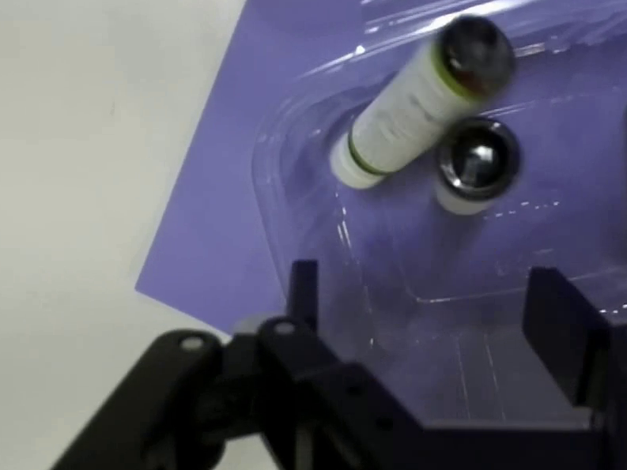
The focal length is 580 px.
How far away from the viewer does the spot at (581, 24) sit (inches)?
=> Approximately 8.6 in.
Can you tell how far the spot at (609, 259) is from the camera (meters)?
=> The spot at (609, 259) sits about 0.247 m away.
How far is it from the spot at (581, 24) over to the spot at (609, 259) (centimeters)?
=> My estimate is 9.8 cm.
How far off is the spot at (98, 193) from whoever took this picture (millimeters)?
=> Somewhere near 286 mm.
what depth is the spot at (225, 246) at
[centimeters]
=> I'd estimate 28.1 cm.
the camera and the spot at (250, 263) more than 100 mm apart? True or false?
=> true
